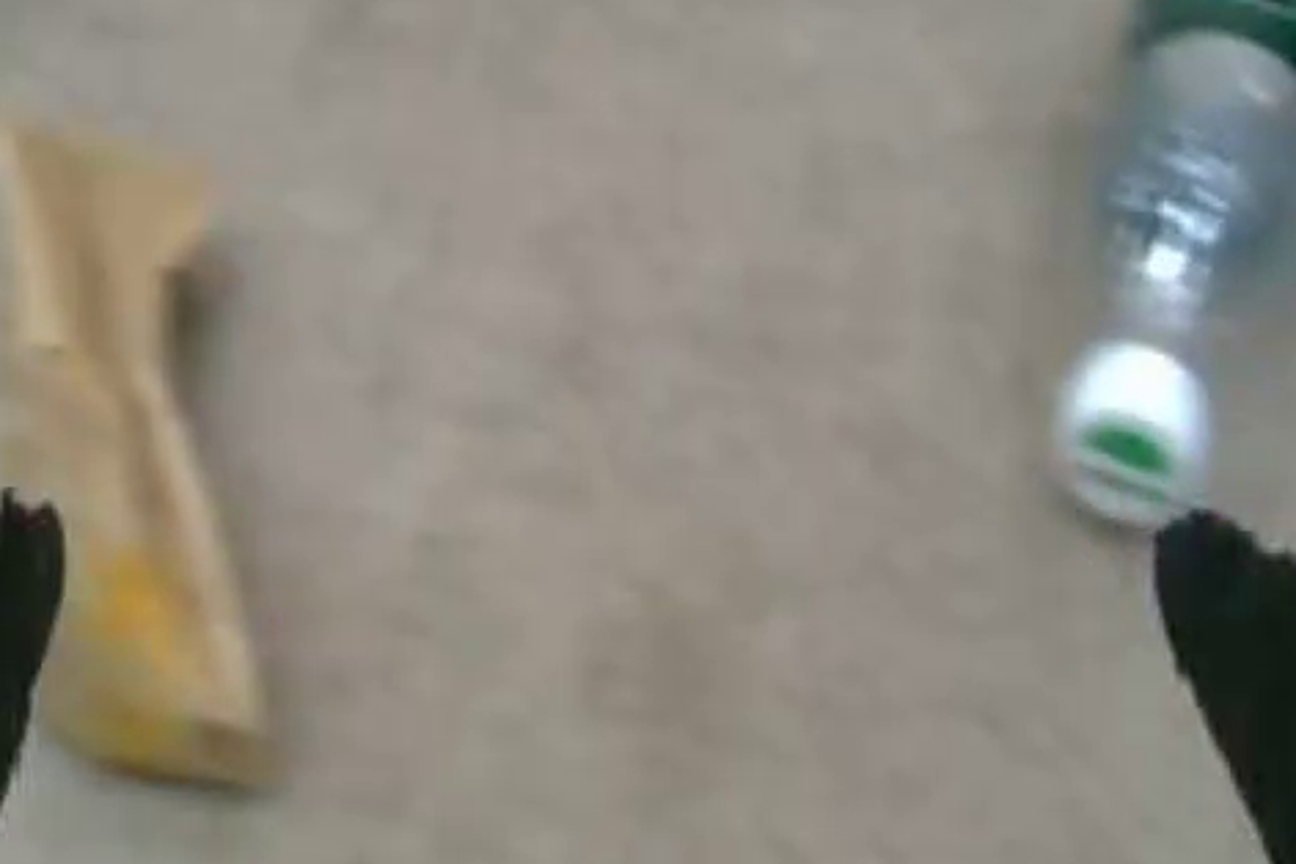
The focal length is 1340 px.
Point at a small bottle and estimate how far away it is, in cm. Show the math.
Location: (1214, 152)
Edge pixels: (1105, 182), (1292, 225)
Span in pixels = √((1292 - 1105)² + (225 - 182)²) = 192 px
True span ≈ 5.3 cm
Depth = focal length · true span / span in pixels = 1340 · 5.3 / 192 = 37.0 cm
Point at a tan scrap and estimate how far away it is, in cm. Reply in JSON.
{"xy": [105, 447], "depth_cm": 34.4}
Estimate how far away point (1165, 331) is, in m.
0.357
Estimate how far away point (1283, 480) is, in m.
0.360
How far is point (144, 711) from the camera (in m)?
0.340
